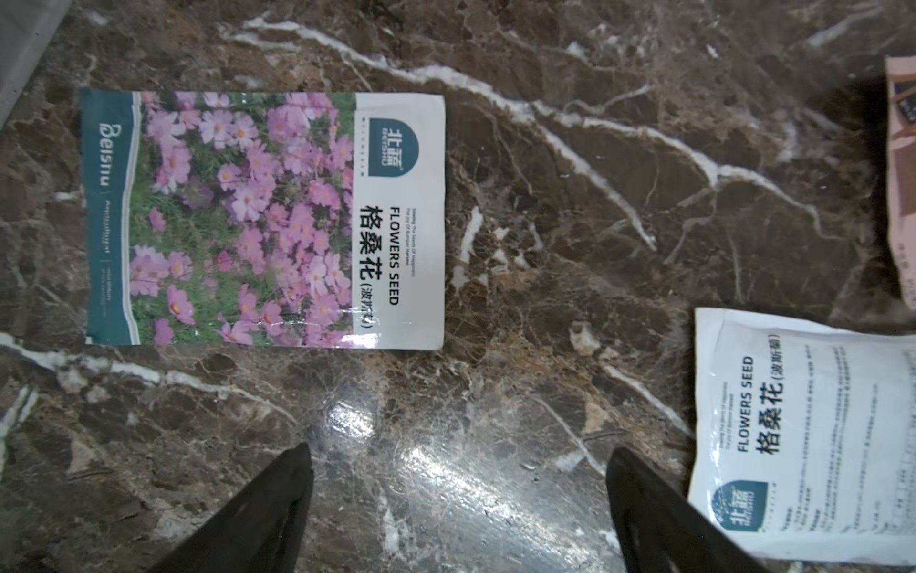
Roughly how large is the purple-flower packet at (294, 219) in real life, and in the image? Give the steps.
Physical size ≈ 17.5 cm
Opposite edges: (86, 217), (443, 222)
Apparent size = √((443 - 86)² + (222 - 217)²) = 357 px
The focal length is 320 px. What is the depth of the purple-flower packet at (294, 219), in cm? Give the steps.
Distance from the camera = focal length · physical size / apparent size = 320 · 17.5 / 357 = 15.7 cm
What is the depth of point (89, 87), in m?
0.158
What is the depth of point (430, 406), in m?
0.156
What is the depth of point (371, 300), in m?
0.148
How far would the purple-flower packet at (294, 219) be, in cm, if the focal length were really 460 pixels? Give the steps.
Distance from the camera = focal length · physical size / apparent size = 460 · 17.5 / 357 = 22.5 cm
